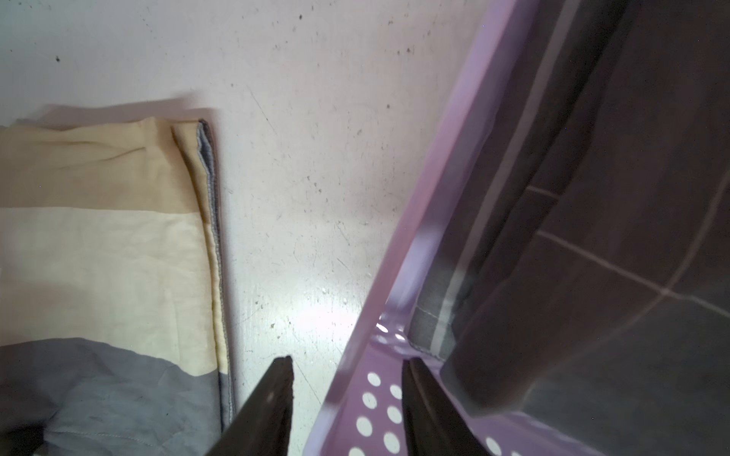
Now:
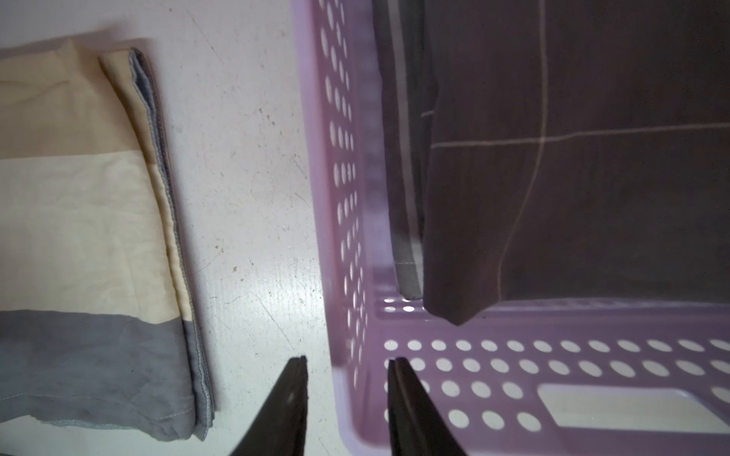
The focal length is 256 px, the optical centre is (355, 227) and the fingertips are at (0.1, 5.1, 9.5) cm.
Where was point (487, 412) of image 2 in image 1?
out of view
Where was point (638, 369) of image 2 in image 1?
out of view
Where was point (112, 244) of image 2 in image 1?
[164, 295]
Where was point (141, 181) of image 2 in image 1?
[197, 240]
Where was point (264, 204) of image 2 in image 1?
[306, 266]
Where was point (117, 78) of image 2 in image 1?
[185, 146]
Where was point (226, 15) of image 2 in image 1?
[282, 91]
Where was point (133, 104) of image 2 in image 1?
[196, 169]
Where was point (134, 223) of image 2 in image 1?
[186, 279]
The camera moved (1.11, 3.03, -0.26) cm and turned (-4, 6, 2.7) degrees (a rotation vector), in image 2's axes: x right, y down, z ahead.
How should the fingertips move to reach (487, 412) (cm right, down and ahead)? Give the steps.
Match in image 1: out of view, so can't triangulate
Depth by eye: about 12.0 cm
Right of the camera: about 6.2 cm
Down from the camera: about 8.1 cm
From the fingertips = (right, down, depth) - fingertips = (6.2, 8.1, 12.0) - (0.1, 5.1, 9.5) = (6.1, 3.0, 2.5) cm
Is that point where the fingertips would close? no
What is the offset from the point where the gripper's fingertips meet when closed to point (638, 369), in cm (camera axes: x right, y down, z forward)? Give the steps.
Match in image 1: out of view, so can't triangulate
Depth by eye: about 13.4 cm
Right of the camera: about 14.9 cm
Down from the camera: about 7.0 cm
From the fingertips = (right, down, depth) - fingertips = (14.9, 7.0, 13.4) - (0.1, 5.1, 9.5) = (14.8, 1.9, 3.9) cm
Is that point where the fingertips would close? no
